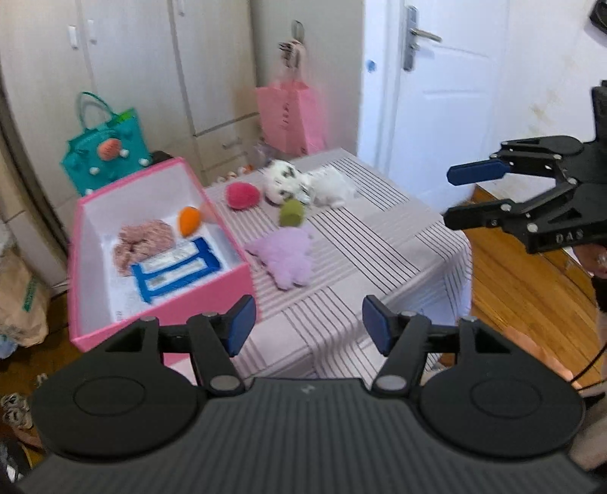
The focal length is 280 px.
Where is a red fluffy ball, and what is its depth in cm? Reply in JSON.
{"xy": [241, 196], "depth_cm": 48.7}
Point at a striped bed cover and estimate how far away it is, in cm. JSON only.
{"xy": [386, 246], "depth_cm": 43.7}
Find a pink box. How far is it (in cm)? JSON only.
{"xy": [104, 301], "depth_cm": 32.6}
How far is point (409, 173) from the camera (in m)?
1.085
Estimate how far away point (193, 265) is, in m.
0.383
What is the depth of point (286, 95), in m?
0.952
